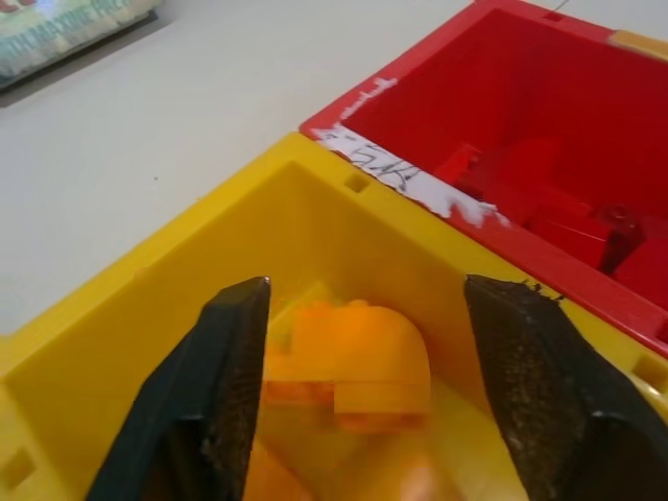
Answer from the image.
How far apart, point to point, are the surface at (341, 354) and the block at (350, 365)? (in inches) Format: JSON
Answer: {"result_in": 0.2}
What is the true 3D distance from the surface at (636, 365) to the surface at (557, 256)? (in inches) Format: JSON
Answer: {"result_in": 1.1}
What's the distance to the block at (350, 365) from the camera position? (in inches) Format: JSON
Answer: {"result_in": 5.2}
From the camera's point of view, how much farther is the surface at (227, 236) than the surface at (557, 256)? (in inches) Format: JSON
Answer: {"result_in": 0.9}
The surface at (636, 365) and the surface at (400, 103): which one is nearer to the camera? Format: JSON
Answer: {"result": "surface at (636, 365)"}
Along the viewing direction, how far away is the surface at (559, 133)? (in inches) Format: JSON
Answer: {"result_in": 7.2}
